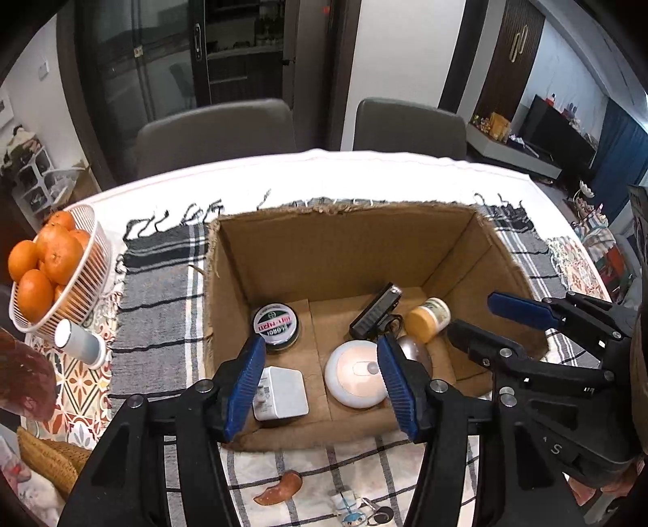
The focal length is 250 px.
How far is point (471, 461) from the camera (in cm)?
19.4
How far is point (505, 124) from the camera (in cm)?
162.5
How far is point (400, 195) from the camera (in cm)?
43.2
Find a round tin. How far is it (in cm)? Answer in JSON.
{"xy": [276, 324], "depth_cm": 24.5}
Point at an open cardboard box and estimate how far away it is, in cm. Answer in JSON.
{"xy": [344, 243], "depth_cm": 20.7}
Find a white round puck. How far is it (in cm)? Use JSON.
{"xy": [357, 379], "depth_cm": 21.6}
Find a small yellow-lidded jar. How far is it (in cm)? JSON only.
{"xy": [427, 320], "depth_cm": 23.8}
